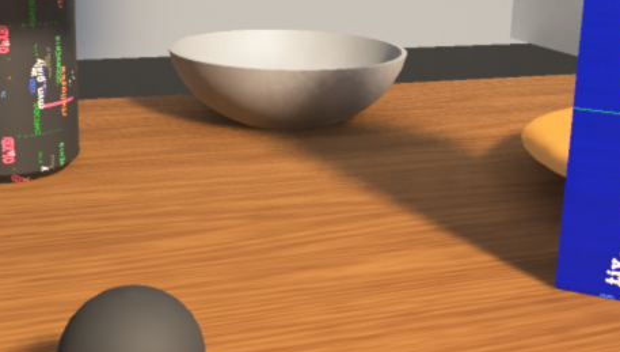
Q1. Is the point at x=337, y=44 located more distant from the camera compared to the bowl at pixel x=286, y=89?
A1. yes

Q2. How far does the point at x=162, y=348 lie from the point of view of this shot?
A2. about 9.8 in

Q3. Estimate how far from the lens the point at x=113, y=321 is.
A3. about 9.9 in

Q4. the point at x=288, y=93 vs the point at x=90, y=326, which is further away
A4. the point at x=288, y=93

